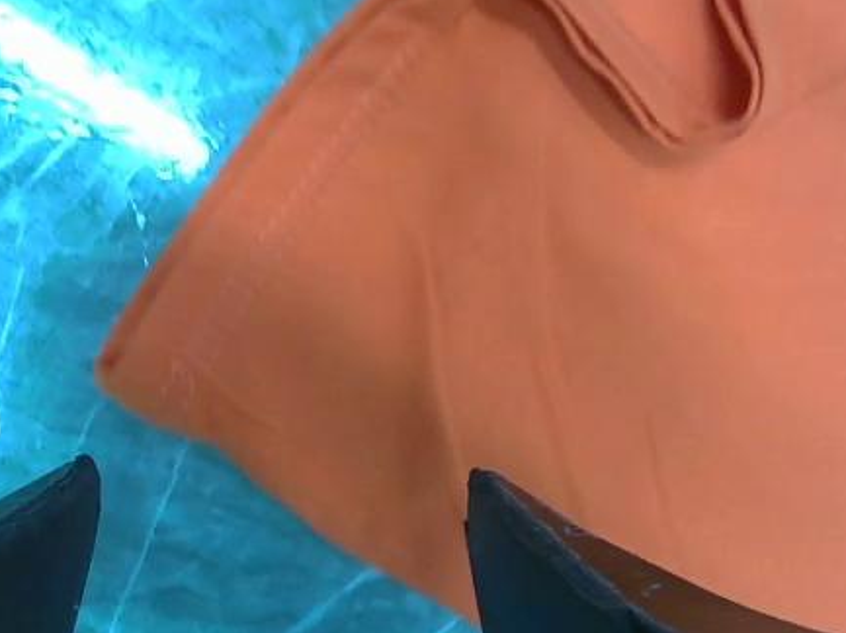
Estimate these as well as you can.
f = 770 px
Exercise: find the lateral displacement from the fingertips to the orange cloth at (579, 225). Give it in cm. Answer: right: 7.3
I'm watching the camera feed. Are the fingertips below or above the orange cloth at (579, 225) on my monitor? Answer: below
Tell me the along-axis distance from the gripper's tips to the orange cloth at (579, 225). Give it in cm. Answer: 7.4
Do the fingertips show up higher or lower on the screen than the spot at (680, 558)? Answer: higher
